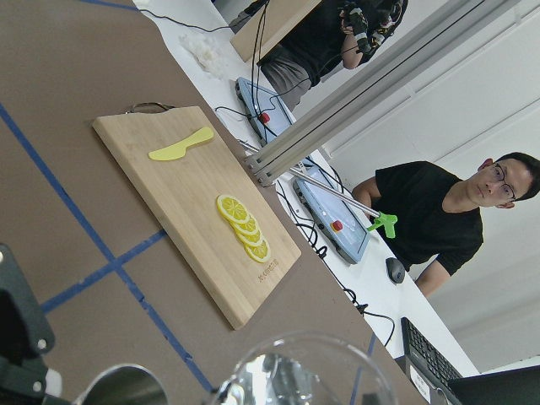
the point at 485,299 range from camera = 2466 mm
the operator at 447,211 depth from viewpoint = 1607 mm
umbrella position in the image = not in this picture
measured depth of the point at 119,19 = 694 mm
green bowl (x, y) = no green bowl in view
